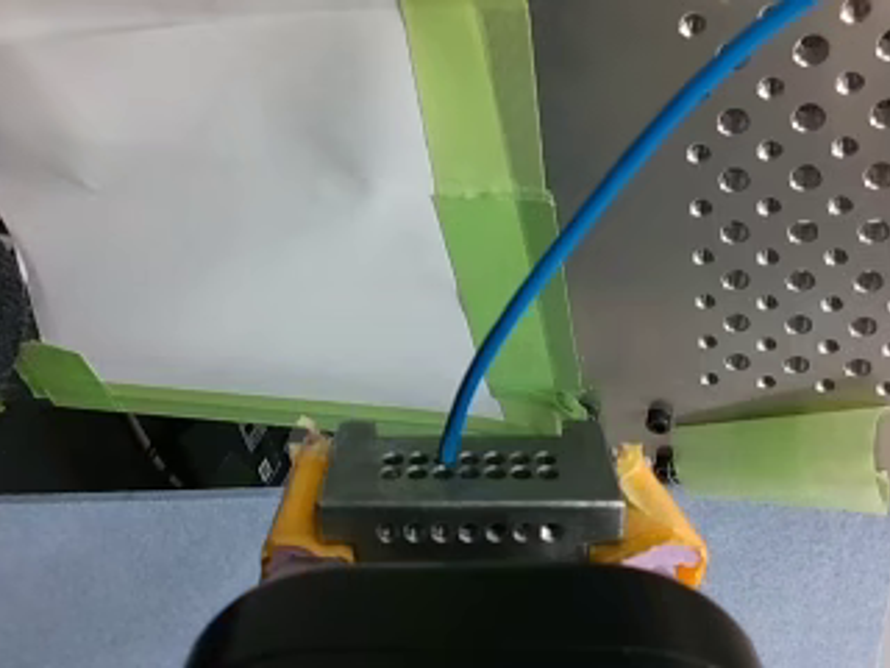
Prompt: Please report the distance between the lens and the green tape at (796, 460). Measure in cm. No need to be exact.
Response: 32

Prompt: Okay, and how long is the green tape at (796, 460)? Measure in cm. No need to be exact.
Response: 7

